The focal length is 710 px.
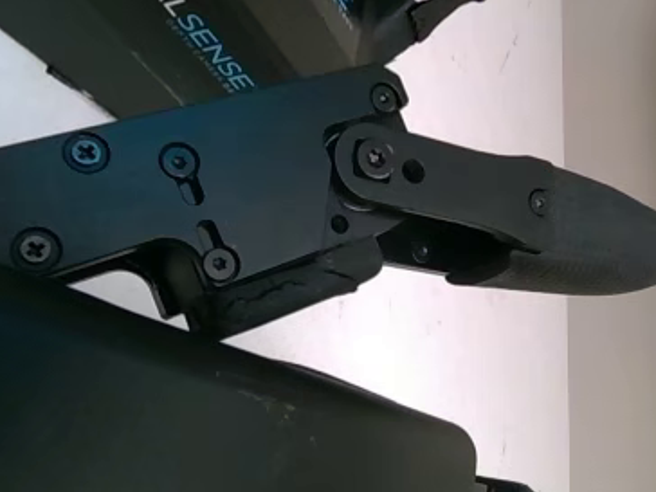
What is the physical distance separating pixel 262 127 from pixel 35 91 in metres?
0.148

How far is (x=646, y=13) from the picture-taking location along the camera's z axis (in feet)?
2.680

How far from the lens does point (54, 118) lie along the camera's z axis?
0.214m

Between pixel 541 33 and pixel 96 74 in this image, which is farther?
pixel 541 33

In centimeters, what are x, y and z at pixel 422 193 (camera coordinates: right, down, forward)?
(1.2, -0.7, 9.1)

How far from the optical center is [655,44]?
793 millimetres

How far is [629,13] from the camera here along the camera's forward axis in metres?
0.830

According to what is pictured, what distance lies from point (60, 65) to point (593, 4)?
811 millimetres

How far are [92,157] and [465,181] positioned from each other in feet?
0.151

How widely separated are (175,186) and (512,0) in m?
0.681

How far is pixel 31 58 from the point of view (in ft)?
0.689

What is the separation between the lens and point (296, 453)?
7.3cm

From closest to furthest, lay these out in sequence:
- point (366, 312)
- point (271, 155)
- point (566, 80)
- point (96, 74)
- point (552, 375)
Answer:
point (271, 155) → point (96, 74) → point (366, 312) → point (552, 375) → point (566, 80)

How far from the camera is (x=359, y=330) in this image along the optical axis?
34.5 cm

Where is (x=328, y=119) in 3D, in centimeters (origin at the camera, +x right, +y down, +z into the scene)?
(0.0, -1.6, 8.9)

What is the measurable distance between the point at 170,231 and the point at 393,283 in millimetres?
310

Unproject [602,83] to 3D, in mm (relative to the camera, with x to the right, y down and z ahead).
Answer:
(326, -194, 808)

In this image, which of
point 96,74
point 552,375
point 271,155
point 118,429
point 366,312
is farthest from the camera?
point 552,375

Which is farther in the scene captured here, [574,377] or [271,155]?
[574,377]

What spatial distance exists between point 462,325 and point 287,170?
38.8 cm

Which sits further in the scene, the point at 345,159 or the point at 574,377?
the point at 574,377

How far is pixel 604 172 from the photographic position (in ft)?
2.501

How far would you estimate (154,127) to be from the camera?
80 millimetres
